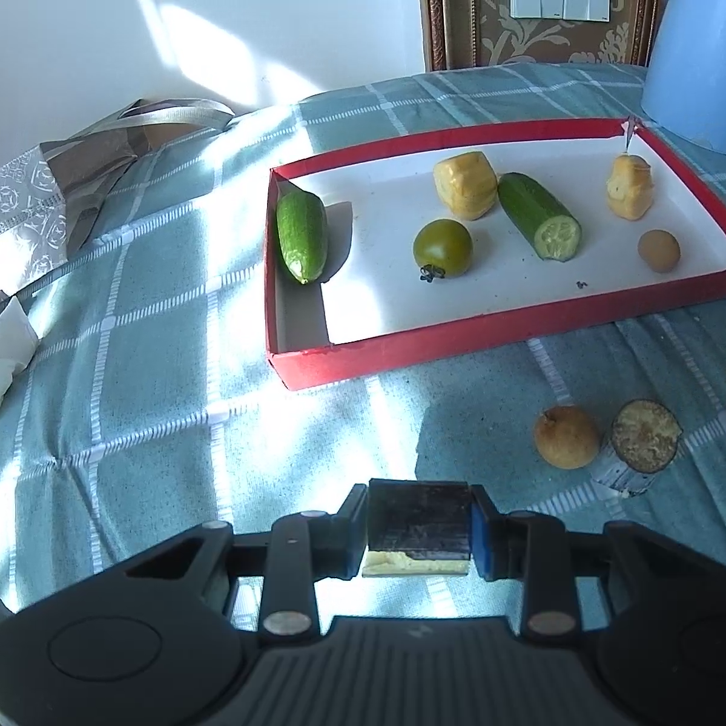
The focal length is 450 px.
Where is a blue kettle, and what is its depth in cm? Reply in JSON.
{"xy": [720, 67], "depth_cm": 29.2}
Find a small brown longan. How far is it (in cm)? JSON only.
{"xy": [657, 249], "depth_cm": 25.0}
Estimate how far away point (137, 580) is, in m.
0.064
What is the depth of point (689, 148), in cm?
36.6
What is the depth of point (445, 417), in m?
0.223
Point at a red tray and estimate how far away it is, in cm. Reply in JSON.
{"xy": [496, 336], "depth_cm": 23.1}
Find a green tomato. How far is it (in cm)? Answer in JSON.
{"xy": [442, 247], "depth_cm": 24.4}
